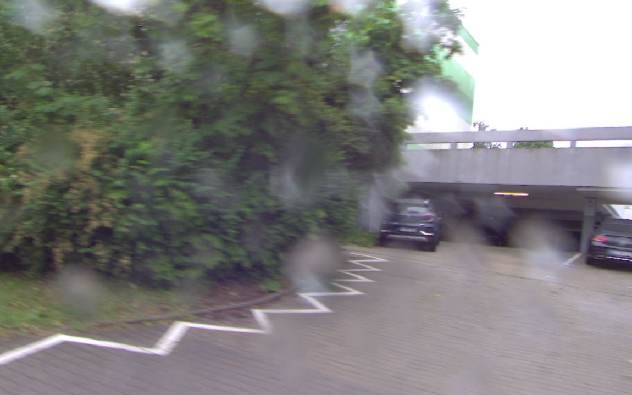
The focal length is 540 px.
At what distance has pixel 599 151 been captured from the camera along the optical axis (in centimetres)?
1915

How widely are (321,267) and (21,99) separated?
585 cm

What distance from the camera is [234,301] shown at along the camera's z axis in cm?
722

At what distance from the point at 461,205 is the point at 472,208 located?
2.25 m

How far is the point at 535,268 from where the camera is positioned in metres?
16.0

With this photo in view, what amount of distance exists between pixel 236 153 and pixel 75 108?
2.17 meters

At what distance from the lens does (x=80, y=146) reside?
6.00 m

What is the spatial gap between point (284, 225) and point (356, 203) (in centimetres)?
286

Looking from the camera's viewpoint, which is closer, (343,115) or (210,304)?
(210,304)

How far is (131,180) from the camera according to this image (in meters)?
6.22

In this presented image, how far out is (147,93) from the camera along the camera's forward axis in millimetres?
7567

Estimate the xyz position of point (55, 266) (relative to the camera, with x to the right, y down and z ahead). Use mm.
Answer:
(-3308, 841, 6554)

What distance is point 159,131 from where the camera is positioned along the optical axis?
21.6 feet

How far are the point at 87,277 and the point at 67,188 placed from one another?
143cm

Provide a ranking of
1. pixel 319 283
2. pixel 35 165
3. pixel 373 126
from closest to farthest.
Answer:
pixel 35 165, pixel 319 283, pixel 373 126

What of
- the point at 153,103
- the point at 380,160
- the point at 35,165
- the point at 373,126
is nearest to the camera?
the point at 35,165

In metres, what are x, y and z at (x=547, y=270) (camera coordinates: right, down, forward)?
(6.40, 1.97, 15.71)

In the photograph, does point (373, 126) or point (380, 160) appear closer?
point (373, 126)

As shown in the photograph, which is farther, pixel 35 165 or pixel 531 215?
pixel 531 215

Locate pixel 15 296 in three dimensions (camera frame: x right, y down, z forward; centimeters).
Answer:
(-347, 109, 592)

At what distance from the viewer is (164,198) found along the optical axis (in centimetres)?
639

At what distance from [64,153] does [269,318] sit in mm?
3085

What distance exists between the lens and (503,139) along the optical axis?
20.8m
